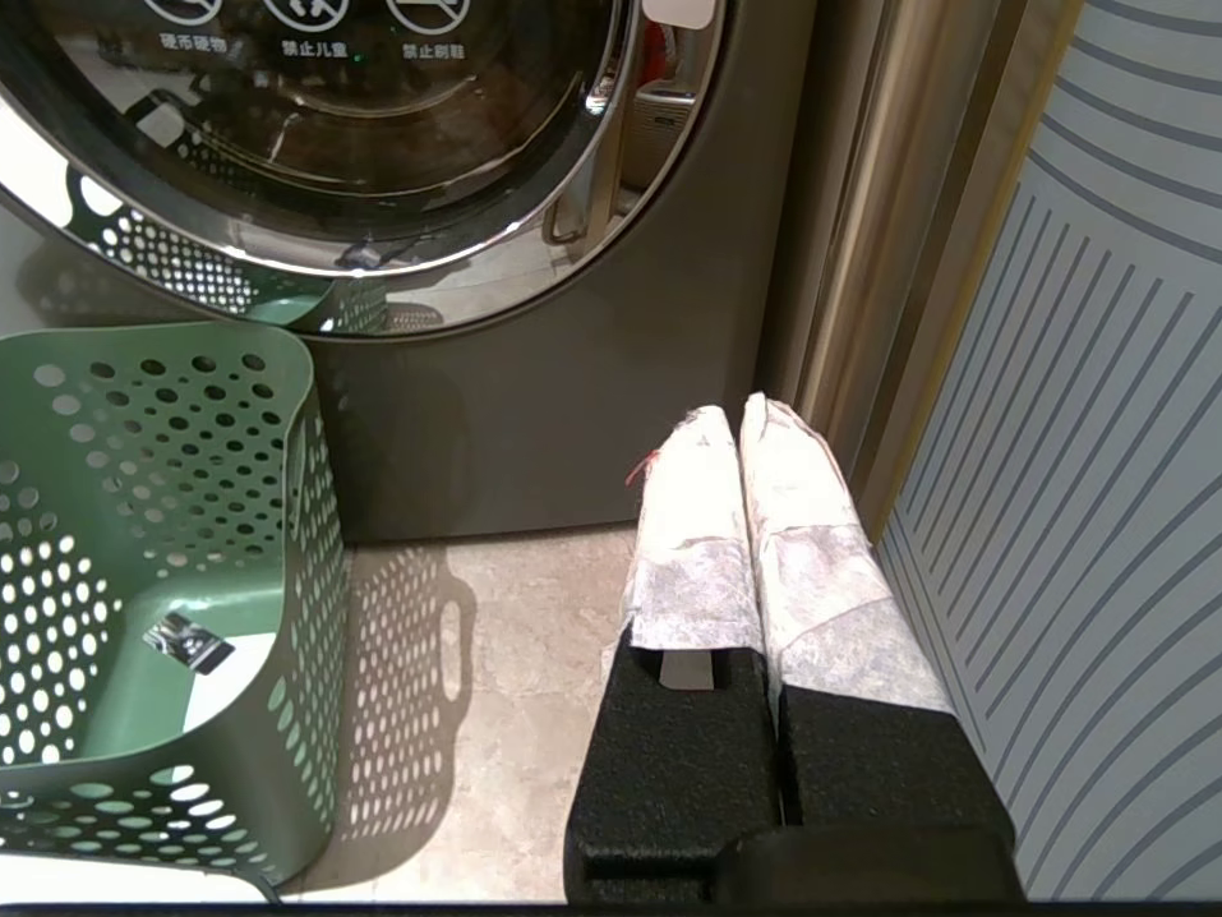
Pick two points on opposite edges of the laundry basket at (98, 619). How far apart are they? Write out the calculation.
Real size ≈ 39.1 cm
Endpoints: (98, 328), (98, 858)
Size in the image = 858 - 328 = 530 px
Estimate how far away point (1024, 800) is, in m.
0.297
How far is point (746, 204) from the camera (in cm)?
66.3
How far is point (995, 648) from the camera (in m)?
0.316
